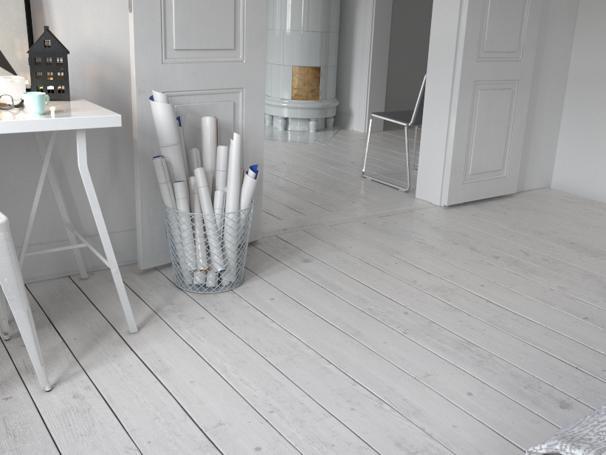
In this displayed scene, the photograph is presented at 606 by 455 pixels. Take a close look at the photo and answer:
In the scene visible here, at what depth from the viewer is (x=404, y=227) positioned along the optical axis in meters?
3.61

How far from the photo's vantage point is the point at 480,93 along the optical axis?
3.86m

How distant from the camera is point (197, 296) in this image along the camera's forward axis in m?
2.65

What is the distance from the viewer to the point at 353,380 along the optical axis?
6.85 ft

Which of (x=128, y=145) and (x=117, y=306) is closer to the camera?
(x=117, y=306)

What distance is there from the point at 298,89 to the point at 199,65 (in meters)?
3.48

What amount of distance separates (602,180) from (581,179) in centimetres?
16

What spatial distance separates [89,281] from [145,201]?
1.33ft

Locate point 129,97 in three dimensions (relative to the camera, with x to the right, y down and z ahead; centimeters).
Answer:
(-72, -54, 274)

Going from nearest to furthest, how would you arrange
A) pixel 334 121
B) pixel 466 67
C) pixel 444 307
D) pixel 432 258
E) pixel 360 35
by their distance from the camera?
pixel 444 307
pixel 432 258
pixel 466 67
pixel 360 35
pixel 334 121

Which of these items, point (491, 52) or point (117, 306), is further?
point (491, 52)

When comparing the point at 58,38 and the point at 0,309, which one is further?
the point at 58,38

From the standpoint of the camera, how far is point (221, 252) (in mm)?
2669

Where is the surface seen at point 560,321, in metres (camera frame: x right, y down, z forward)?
(1.01, 0.37, 2.55)

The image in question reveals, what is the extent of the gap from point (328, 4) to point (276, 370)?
4.63 m

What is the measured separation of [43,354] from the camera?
85.8 inches

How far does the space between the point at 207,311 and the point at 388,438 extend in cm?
97

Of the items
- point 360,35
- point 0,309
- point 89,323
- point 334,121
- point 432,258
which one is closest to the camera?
point 0,309

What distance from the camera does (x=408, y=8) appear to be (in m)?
7.34

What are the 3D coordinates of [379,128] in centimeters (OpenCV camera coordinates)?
(77, -99, 652)

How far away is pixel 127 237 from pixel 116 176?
0.28 m

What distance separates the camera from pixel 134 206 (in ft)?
9.49

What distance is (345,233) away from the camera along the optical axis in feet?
11.4
